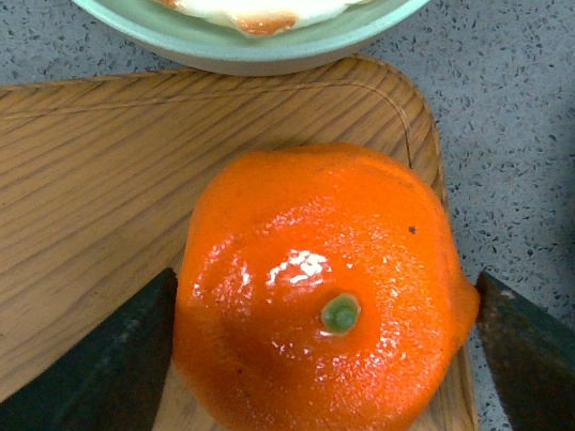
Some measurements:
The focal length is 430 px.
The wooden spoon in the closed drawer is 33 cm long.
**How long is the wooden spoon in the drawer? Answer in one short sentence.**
The wooden spoon is 33 cm long.

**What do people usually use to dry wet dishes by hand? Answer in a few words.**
A dish towel

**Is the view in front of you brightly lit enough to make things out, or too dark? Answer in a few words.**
Bright enough to make out

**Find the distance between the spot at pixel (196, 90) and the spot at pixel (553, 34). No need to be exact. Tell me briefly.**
distance from the spot at pixel (196, 90) to the spot at pixel (553, 34) is roughly 14 centimeters

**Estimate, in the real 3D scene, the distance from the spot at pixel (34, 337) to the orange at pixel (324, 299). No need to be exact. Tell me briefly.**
The distance from the spot at pixel (34, 337) to the orange at pixel (324, 299) is 10 centimeters.

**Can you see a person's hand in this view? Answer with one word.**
No

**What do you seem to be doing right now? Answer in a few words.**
Gripping a shiny orange object

